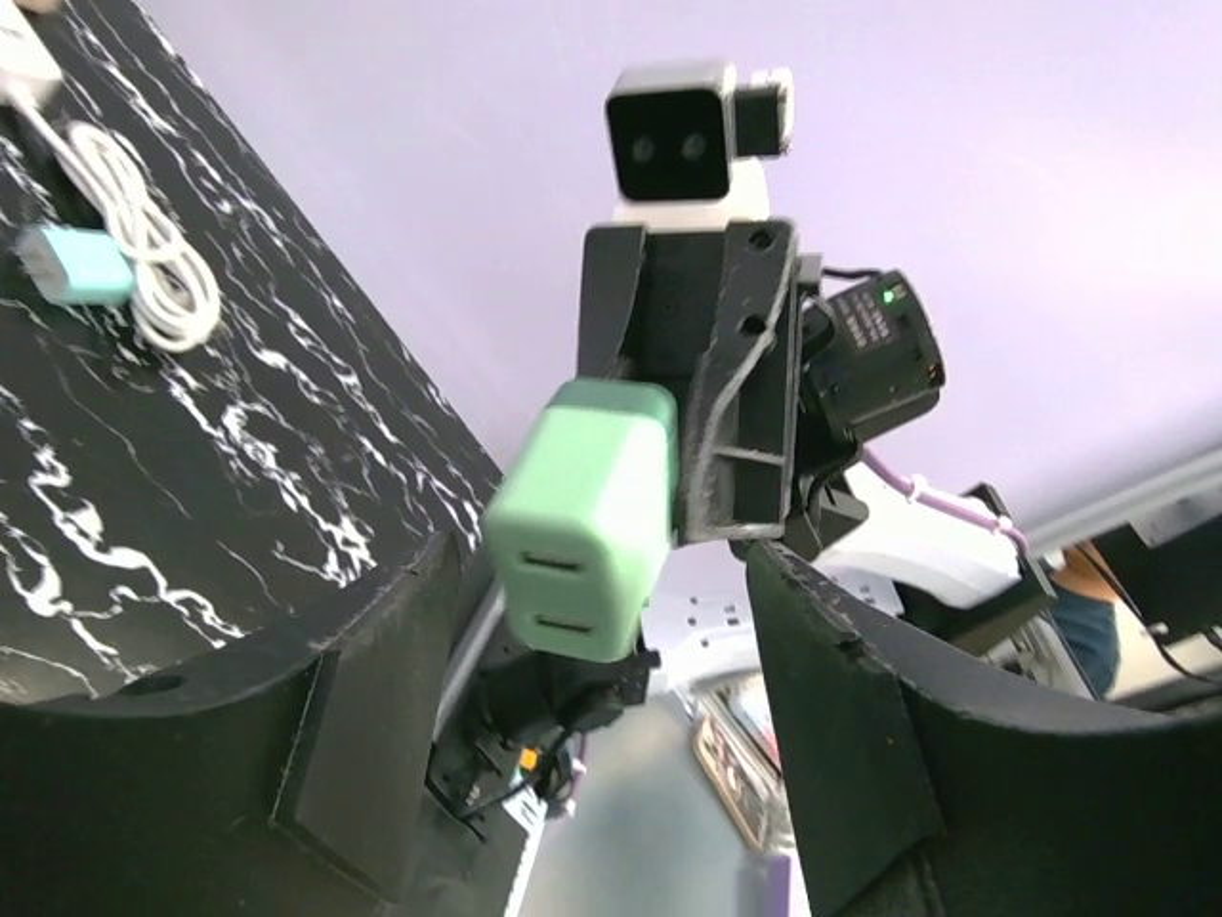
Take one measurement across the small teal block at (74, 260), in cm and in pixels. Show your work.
Real span ~ 4.5 cm
Edge pixels: (74, 228), (74, 304)
Apparent span = 304 - 228 = 76 px
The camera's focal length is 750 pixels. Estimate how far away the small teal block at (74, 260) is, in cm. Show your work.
Depth = focal length * real span / apparent span = 750 * 4.5 / 76 = 44.4 cm
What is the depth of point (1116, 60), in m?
0.591
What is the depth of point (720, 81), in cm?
24.3
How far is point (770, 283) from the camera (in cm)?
22.7
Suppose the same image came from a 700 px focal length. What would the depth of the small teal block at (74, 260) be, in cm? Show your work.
Depth = focal length * real span / apparent span = 700 * 4.5 / 76 = 41.4 cm
